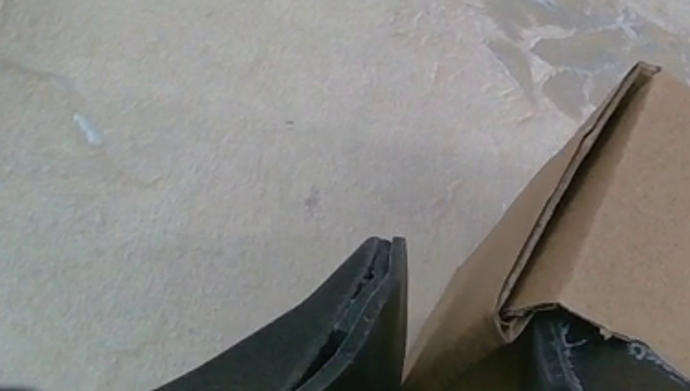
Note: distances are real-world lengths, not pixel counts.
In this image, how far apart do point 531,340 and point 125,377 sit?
0.099 metres

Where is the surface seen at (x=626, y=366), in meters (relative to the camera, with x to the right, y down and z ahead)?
(0.031, 0.019, 0.083)

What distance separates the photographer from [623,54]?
244 mm

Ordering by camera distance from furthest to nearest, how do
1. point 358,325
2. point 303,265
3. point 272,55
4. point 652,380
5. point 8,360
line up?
point 272,55 → point 303,265 → point 8,360 → point 358,325 → point 652,380

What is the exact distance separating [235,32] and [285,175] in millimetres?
44

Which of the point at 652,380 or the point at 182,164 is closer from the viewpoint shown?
the point at 652,380

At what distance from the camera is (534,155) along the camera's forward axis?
0.217 m

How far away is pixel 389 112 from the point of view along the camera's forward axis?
0.700 ft

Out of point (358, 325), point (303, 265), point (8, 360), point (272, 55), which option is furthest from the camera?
point (272, 55)

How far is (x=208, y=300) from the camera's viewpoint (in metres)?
0.181

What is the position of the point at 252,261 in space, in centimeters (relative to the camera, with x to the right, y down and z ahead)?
(-2.0, 1.4, 18.7)

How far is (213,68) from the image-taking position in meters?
0.209

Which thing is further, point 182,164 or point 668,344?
point 182,164

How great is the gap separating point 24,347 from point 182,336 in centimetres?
2.9

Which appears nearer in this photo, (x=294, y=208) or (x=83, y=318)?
(x=83, y=318)

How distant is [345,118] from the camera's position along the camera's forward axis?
0.210m

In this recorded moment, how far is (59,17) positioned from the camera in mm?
206

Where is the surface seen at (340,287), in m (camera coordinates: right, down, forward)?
(0.000, 0.013, 0.117)

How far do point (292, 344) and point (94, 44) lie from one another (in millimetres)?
132

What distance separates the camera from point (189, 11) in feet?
0.705

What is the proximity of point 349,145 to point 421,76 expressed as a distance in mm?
33

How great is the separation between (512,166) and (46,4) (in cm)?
12.5

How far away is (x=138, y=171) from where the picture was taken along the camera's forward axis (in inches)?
7.53
